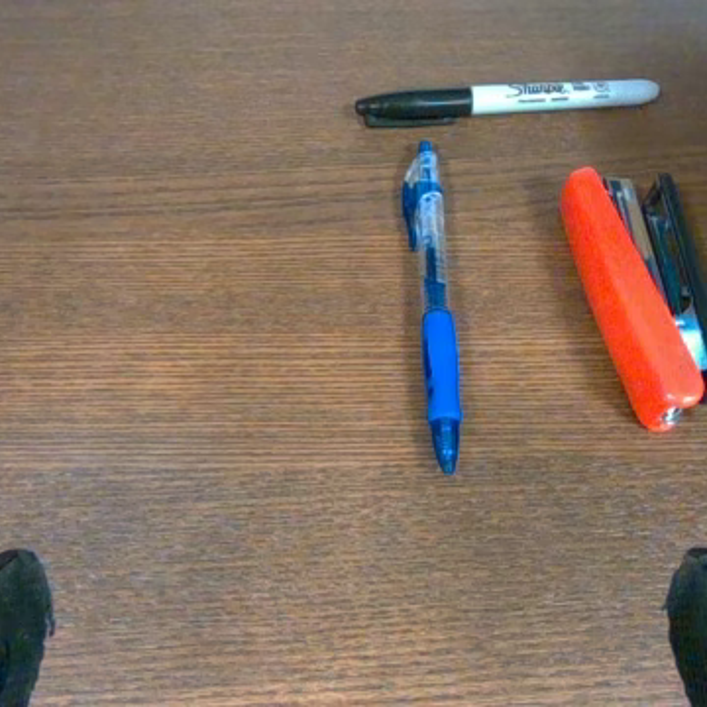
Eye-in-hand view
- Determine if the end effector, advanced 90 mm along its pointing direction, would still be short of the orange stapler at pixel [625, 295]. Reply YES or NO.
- YES
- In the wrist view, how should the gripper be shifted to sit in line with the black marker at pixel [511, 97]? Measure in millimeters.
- 63 mm right, 51 mm up
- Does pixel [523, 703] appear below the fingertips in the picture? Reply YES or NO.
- YES
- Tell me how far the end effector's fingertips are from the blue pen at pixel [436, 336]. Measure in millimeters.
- 131 mm
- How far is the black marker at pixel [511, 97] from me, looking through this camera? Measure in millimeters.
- 280 mm
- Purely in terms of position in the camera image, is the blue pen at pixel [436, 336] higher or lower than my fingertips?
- higher
